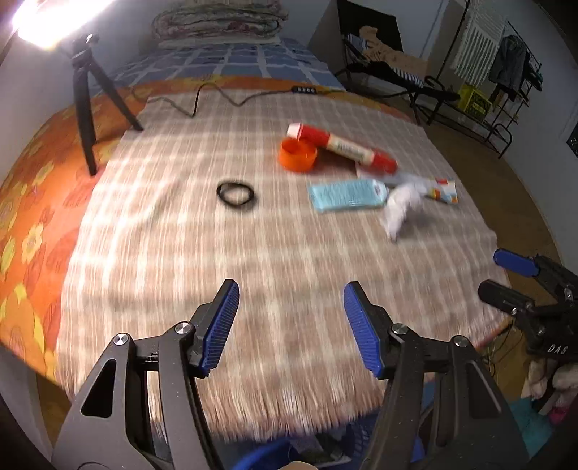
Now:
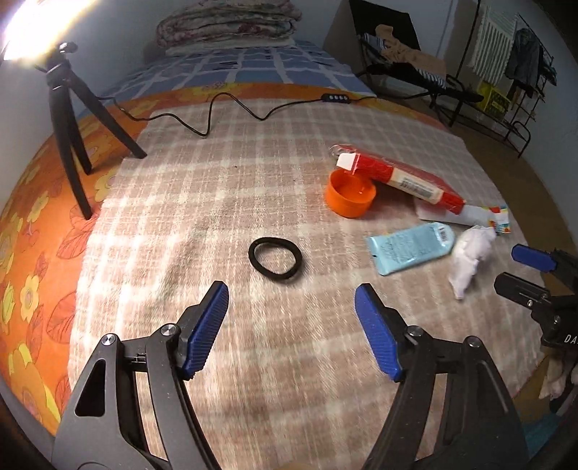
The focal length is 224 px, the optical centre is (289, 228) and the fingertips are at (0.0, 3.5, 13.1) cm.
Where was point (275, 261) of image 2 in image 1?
[235, 195]
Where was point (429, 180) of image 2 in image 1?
[365, 147]
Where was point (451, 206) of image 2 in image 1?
[384, 166]
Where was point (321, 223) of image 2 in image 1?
[273, 174]
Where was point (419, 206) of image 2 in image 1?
[359, 169]
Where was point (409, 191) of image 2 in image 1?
[346, 155]
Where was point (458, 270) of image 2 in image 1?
[390, 215]
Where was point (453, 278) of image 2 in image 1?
[385, 222]
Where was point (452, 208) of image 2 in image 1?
[386, 168]
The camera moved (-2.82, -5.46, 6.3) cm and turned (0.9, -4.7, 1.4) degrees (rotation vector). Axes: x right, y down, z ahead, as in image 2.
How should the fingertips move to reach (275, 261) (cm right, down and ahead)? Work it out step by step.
In image 1: (235, 195)
Lens distortion: small
With the camera's turn undone = (235, 195) rotated by (-0.9, 4.7, -1.4) degrees = (253, 200)
Disparity in y = 200 - 261 = -61 px
Pixels from centre = 200 - 228 = -28 px
Depth = (focal length * move down - pixels from centre * move ahead) / disparity = (224 * (-5.46) - (-28) * 6.3) / (-61) = (-1223.04 - (-176.4)) / (-61) = -1046.64 / (-61) = 17.2 cm
Right of the camera = (x - centre x) * depth / focal length = (275 - 289) * 17.2 / 224 = -1.1 cm
Down from the camera = (y - centre y) * depth / focal length = (261 - 228) * 17.2 / 224 = 2.5 cm
Offset = (right, down, depth) - fingertips = (-1.1, 2.5, 17.2) - (0.0, 3.5, 13.1) = (-1.1, -1.0, 4.1) cm
If I closed now, would that point be between the fingertips? no
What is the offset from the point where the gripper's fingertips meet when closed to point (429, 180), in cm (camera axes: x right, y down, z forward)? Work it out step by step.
In image 1: (365, 147)
Lens distortion: too large to triangulate
Estimated depth ≈ 19.7 cm
Right of the camera ≈ 14.6 cm
Down from the camera ≈ -5.1 cm
Offset = (right, down, depth) - fingertips = (14.6, -5.1, 19.7) - (0.0, 3.5, 13.1) = (14.6, -8.6, 6.6) cm
If I closed now, would that point be between the fingertips? no
